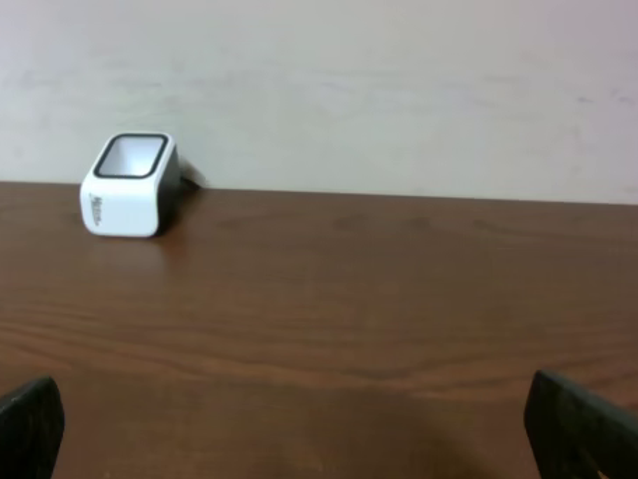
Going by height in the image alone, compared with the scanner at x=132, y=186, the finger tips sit lower.
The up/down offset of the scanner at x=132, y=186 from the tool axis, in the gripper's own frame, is 6.5 cm down.
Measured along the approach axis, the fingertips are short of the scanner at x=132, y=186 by 38.6 cm.
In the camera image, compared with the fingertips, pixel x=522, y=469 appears lower.
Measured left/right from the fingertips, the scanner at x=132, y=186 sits 16.9 cm to the left.
